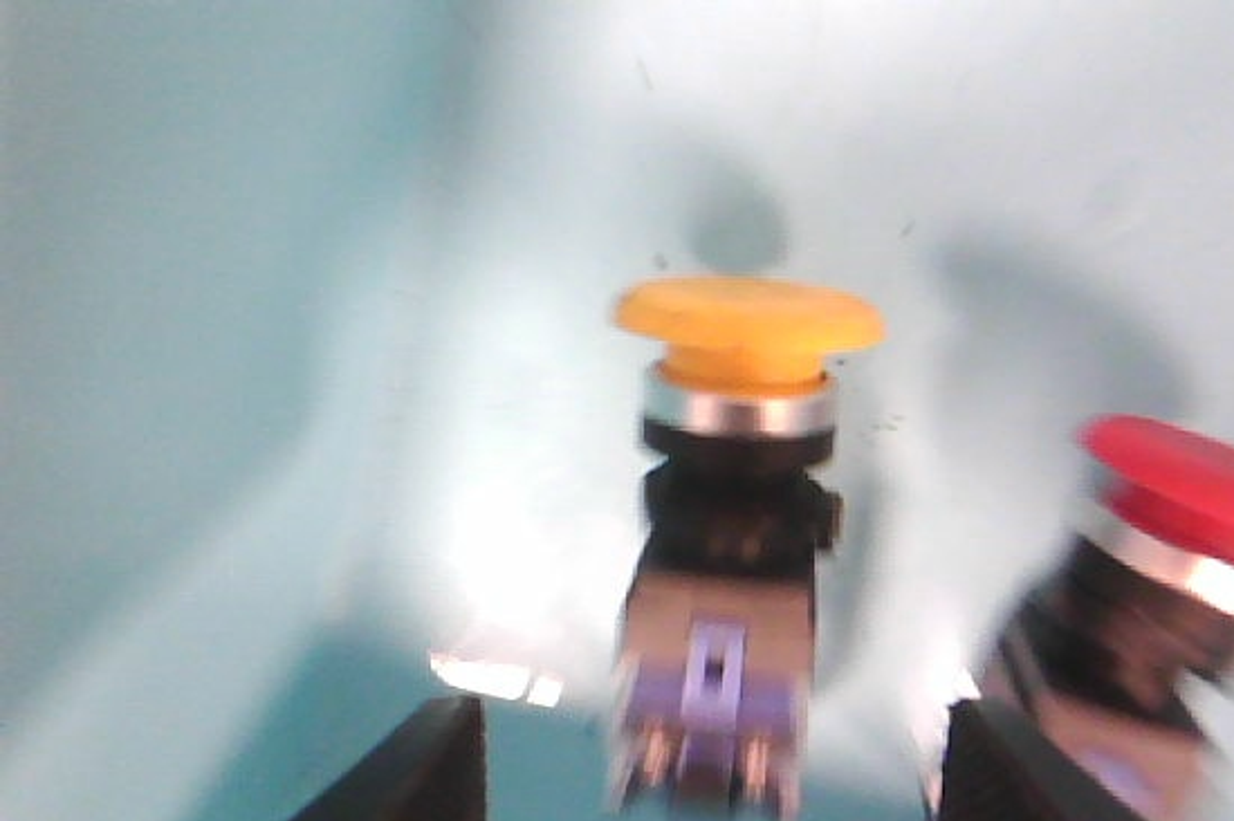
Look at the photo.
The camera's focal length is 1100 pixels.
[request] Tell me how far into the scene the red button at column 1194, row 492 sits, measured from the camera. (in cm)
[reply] 15.2
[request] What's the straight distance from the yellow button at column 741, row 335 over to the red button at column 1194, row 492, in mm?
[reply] 66
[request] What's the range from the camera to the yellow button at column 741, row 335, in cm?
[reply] 14.9
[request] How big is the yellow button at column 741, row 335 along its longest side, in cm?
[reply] 3.5
